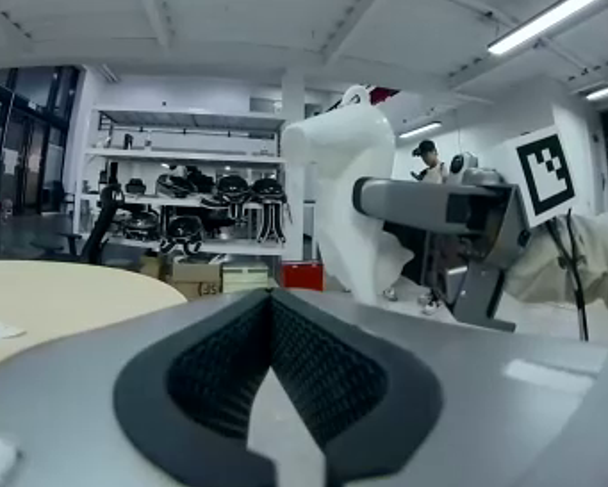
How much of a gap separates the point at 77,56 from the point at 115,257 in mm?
2396

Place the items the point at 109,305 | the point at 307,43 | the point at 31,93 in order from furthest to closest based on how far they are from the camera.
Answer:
the point at 31,93 > the point at 307,43 > the point at 109,305

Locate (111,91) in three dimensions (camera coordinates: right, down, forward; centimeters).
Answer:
(-486.0, -353.3, 498.1)

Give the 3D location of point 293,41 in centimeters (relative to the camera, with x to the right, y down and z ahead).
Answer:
(-7.7, -225.8, 248.1)

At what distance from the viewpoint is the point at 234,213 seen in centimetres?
226.8

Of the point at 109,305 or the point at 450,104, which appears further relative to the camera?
the point at 450,104

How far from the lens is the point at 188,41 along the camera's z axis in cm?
227.1

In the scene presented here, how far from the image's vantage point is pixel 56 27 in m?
1.574

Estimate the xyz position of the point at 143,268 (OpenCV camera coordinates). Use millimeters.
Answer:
(-1300, 265, 2055)

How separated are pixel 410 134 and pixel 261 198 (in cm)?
431.5

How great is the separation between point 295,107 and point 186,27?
60.88 inches

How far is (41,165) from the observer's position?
4.463 metres

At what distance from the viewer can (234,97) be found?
18.583 ft

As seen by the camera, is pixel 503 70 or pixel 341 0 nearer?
pixel 341 0

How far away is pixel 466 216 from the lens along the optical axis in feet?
0.516

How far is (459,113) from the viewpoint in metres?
4.409

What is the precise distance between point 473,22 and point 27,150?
8.092m

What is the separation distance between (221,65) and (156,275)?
7.891 feet

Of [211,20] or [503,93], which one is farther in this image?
[503,93]

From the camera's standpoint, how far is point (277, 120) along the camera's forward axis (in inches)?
94.84

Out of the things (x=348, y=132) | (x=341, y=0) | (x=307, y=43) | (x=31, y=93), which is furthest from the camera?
(x=31, y=93)

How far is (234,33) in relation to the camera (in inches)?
88.78

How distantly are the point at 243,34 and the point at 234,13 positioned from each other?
39.7cm
